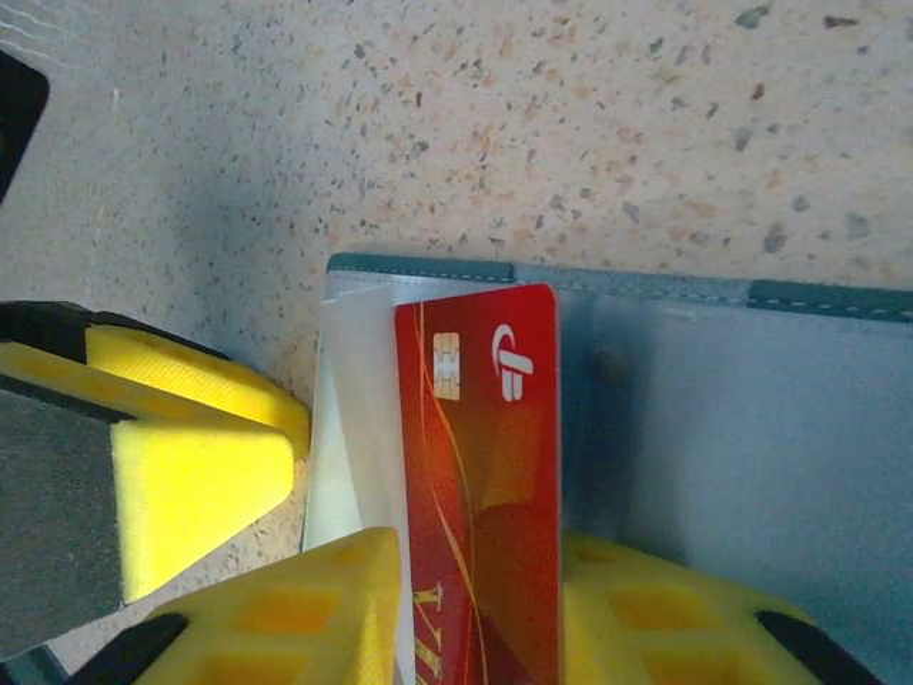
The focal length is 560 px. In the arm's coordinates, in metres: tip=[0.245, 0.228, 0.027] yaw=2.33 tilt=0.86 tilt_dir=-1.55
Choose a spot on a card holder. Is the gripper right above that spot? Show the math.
Card holder: pixel (742, 430)
Where the gripper would land: (466, 555)
Offset right in the image ≈ 0.040 m
Offset up in the image ≈ 0.022 m
Image right, in the arm's axes = (cos(yaw), sin(yaw)) = (cos(2.33), sin(2.33)) = (-0.688, 0.725)
Image up, in the arm's axes = (-sin(yaw), cos(yaw)) = (-0.725, -0.688)
Move = offset right × image right + offset up × image up = 0.040 × (-0.688, 0.725) + 0.022 × (-0.725, -0.688) = (-0.043, 0.014) m
Goal = tip + move = (0.245, 0.228) + (-0.043, 0.014) = (0.202, 0.242) m
Length of the move = √((-0.043)² + 0.014²) = 0.045 m
Lined up (within 0.02 m)? 0.045 ≥ 0.02, so no
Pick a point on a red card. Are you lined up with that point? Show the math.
Red card: pixel (478, 414)
Where the gripper would land: (466, 555)
Offset right in the image ≈ 0.009 m
Offset up in the image ≈ 0.024 m
Image right, in the arm's axes = (cos(yaw), sin(yaw)) = (cos(2.33), sin(2.33)) = (-0.688, 0.725)
Image up, in the arm's axes = (-sin(yaw), cos(yaw)) = (-0.725, -0.688)
Move = offset right × image right + offset up × image up = 0.009 × (-0.688, 0.725) + 0.024 × (-0.725, -0.688) = (-0.024, -0.010) m
Goal = tip + move = (0.245, 0.228) + (-0.024, -0.010) = (0.221, 0.218) m
Length of the move = √((-0.024)² + (-0.010)²) = 0.026 m
Lined up (within 0.02 m)? 0.026 ≥ 0.02, so no
